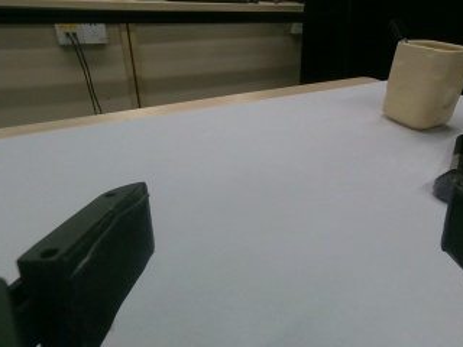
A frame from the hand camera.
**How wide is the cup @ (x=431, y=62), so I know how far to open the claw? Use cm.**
9.9 cm

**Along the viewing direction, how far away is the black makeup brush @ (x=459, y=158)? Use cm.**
34.2 cm

